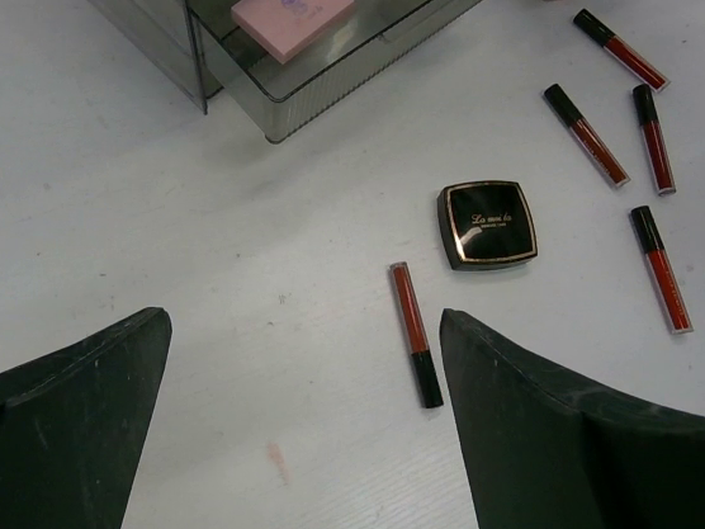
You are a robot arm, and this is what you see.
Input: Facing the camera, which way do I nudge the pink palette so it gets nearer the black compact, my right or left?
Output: Left.
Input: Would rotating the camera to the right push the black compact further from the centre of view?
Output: No.
